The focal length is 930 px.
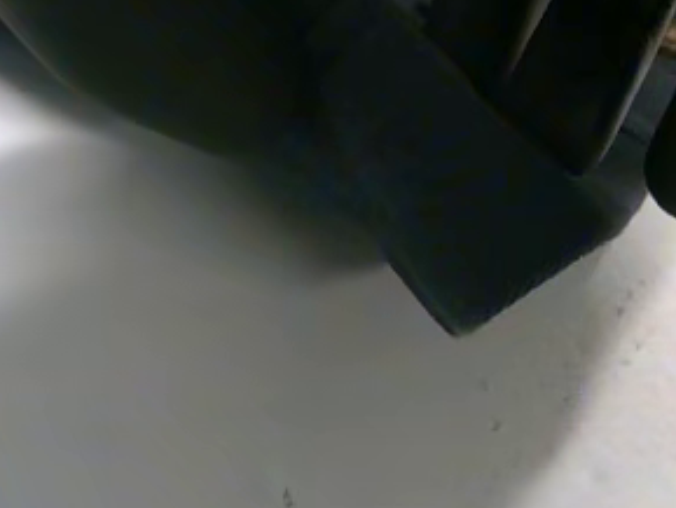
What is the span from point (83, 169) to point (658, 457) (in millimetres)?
100

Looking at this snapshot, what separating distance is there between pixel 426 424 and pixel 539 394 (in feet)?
0.074

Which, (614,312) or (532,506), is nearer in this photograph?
(532,506)

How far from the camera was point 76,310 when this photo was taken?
125 millimetres

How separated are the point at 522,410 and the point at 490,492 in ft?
0.055

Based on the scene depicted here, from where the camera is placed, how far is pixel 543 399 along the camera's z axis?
14.5 centimetres

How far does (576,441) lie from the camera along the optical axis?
0.141m

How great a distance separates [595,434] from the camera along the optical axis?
0.473 ft

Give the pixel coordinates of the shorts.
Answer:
[457, 218]

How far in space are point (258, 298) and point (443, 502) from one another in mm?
39

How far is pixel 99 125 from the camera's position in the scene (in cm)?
14.8

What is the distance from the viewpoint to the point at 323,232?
0.150m

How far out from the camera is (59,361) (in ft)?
0.393

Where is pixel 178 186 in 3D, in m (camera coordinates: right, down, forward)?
(-0.024, -0.011, 0.146)

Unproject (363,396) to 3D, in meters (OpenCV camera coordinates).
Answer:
(0.004, 0.020, 0.133)

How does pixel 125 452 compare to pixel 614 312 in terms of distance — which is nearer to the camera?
pixel 125 452

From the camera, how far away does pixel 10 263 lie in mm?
127

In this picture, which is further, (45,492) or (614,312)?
(614,312)
